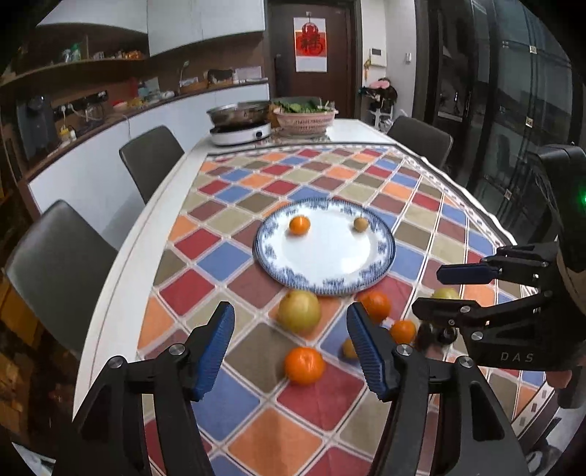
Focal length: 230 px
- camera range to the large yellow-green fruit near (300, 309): 222 millimeters
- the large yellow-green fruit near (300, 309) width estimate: 45 millimeters
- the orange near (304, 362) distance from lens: 189 millimeters
